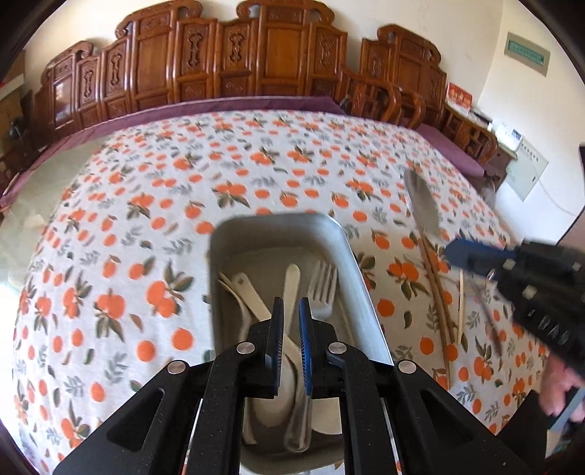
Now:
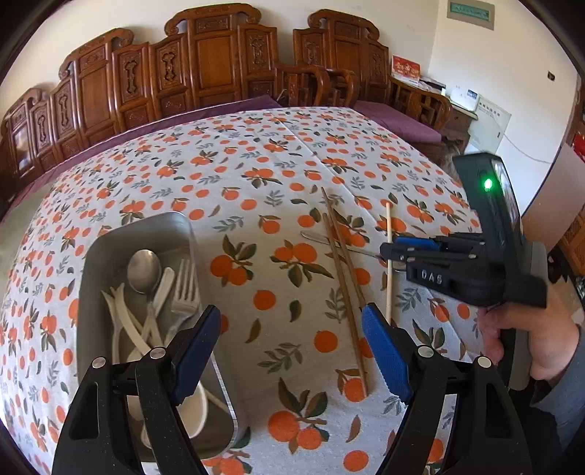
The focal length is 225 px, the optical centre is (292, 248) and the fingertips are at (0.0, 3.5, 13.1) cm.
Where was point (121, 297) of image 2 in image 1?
[250, 288]
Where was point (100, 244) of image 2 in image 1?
[226, 227]
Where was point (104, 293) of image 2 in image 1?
[221, 281]
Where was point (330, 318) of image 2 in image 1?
[429, 328]
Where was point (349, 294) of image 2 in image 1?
[441, 311]
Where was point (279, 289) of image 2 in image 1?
[395, 300]
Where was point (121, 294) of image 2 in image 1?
[249, 285]
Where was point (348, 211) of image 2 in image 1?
[435, 239]
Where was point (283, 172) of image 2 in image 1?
[381, 190]
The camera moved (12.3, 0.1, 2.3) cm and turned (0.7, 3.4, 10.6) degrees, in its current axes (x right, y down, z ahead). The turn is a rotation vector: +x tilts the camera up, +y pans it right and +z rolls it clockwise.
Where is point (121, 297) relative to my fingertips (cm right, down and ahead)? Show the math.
Same point in image 1: (250, 288)
Lens distortion: too large to triangulate
Estimated depth ≈ 16.6 cm
Right of the camera ≈ -16.4 cm
Down from the camera ≈ 4.7 cm
Offset = (right, down, depth) - fingertips = (-16.4, 4.7, 16.6) - (0.0, 3.5, 13.1) = (-16.4, 1.2, 3.5) cm
If I closed now, would that point be between the fingertips? no
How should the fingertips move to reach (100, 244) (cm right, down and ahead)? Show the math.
Same point in image 1: (226, 227)
Lens distortion: too large to triangulate
Estimated depth ≈ 17.0 cm
Right of the camera ≈ -19.9 cm
Down from the camera ≈ -0.4 cm
Offset = (right, down, depth) - fingertips = (-19.9, -0.4, 17.0) - (0.0, 3.5, 13.1) = (-19.9, -3.9, 3.9) cm
If I closed now, would that point be between the fingertips? no
